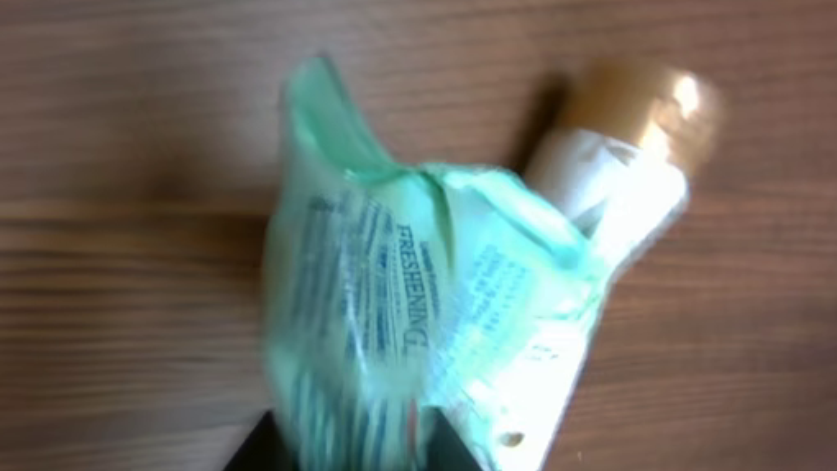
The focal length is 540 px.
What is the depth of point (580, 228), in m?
0.166
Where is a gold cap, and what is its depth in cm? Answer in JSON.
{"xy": [642, 100], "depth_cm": 16.4}
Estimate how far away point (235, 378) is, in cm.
18.8
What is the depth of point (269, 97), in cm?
17.4
